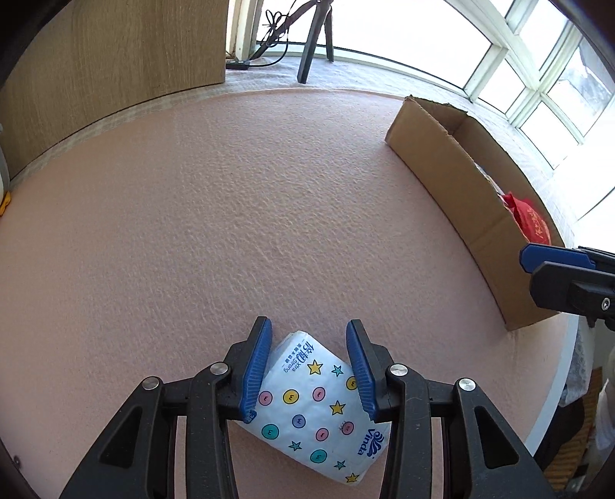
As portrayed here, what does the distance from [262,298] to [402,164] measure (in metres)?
0.199

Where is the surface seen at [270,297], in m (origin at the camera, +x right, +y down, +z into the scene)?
(-0.022, 0.021, 0.134)

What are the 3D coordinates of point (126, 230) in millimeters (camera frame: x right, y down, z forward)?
(-128, -22, 129)

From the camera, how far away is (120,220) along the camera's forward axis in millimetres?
130

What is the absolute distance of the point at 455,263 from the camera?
0.180 metres

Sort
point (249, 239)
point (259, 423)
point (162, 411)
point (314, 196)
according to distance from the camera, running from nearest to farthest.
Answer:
point (162, 411) < point (259, 423) < point (249, 239) < point (314, 196)

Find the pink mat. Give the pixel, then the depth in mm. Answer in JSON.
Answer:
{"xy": [231, 215], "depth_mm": 152}

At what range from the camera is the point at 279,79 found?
26.8 centimetres

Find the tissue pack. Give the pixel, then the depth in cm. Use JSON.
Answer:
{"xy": [319, 407], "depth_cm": 9.2}

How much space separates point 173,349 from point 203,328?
0.073 ft

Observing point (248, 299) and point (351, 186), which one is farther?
point (351, 186)

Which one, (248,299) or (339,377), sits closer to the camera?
(339,377)

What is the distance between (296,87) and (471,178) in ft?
0.829

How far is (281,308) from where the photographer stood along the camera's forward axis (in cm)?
13.3

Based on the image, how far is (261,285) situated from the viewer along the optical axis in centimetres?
13.6

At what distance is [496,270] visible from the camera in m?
0.165

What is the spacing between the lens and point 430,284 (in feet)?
0.538

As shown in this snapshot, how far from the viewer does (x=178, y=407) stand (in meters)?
0.062

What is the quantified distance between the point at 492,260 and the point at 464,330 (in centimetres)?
7.1
